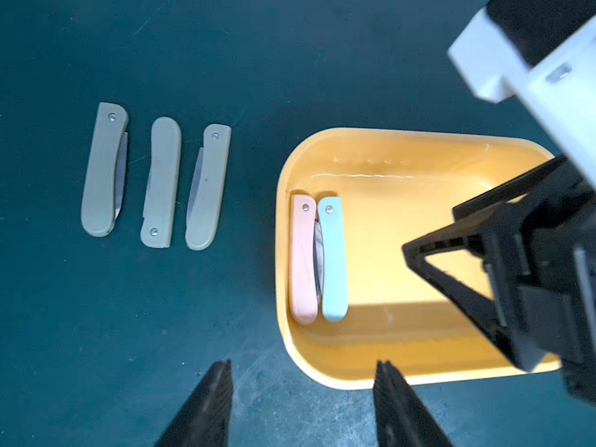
what's the side-to-side gap from the fingers to the shallow yellow plastic storage box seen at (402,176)
(A) left: 0.09 metres
(B) right: 0.09 metres
Answer: B
Estimate the camera's range to the shallow yellow plastic storage box.
(A) 0.30 metres
(B) 0.49 metres
Answer: A
